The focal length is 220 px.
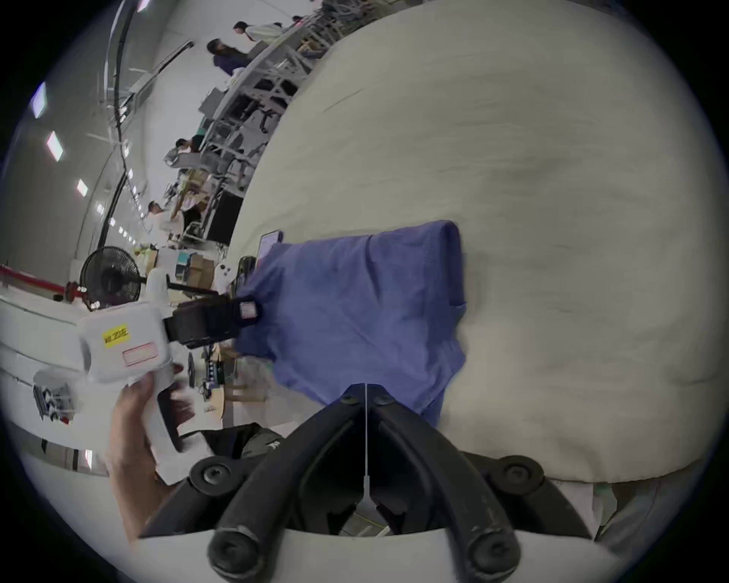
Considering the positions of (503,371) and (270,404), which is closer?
(503,371)

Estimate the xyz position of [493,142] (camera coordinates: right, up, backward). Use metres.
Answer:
(0.144, 0.167, -0.175)

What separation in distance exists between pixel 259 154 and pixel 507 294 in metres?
2.98

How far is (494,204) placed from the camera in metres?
0.17

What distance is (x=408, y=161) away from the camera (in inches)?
9.41

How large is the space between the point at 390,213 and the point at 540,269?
0.570 ft

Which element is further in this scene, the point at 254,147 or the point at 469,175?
the point at 254,147

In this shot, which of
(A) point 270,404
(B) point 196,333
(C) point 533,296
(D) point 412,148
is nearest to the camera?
(C) point 533,296

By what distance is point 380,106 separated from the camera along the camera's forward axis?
29.1 cm

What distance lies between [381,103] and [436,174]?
22.6 centimetres

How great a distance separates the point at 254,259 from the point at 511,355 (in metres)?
0.48

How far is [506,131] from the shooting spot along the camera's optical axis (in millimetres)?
164

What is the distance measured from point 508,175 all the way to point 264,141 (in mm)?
2917

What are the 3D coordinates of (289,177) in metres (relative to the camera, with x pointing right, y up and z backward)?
(-0.169, 0.257, -0.424)

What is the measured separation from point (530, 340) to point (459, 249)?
101 millimetres

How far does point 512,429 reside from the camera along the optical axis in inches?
5.25

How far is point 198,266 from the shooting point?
211.6cm

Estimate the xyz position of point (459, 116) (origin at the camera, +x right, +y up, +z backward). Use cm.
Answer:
(12.3, 22.8, -20.1)

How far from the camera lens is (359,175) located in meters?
0.29

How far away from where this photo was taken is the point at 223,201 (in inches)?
48.30

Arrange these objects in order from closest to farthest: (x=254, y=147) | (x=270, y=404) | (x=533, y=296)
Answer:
1. (x=533, y=296)
2. (x=270, y=404)
3. (x=254, y=147)

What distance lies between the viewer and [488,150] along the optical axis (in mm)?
179

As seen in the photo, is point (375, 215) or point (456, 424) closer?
point (456, 424)
